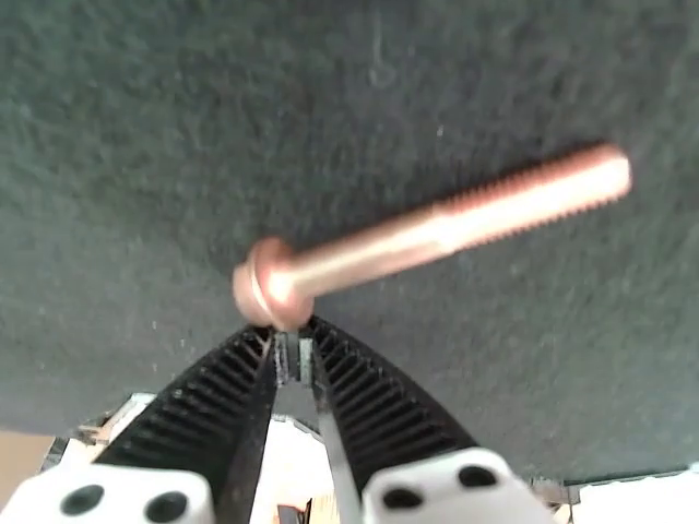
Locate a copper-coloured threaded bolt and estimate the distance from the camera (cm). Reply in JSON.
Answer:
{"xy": [436, 225], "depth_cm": 7.7}

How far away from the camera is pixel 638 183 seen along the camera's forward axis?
0.256 feet

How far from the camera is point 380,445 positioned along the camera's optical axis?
0.084 metres

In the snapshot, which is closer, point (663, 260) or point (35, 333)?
point (663, 260)

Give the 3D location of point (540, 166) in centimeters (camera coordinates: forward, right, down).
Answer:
(7.9, 3.2, -1.4)

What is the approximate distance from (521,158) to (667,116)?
0.020 m

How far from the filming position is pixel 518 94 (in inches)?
2.79

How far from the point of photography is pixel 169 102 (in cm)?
8.5

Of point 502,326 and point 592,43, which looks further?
point 502,326

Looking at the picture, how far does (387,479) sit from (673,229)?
59mm

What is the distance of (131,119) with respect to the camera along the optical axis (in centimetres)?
9.0

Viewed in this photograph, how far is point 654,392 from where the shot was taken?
12.1cm

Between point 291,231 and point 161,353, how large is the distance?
3.69 inches

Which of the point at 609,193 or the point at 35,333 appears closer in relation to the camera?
the point at 609,193

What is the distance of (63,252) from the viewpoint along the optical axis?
5.14 inches

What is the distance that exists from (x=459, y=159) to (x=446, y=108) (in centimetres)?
1.0

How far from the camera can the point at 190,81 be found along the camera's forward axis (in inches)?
3.18

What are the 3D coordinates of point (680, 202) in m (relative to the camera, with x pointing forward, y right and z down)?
(0.078, 0.054, -0.008)
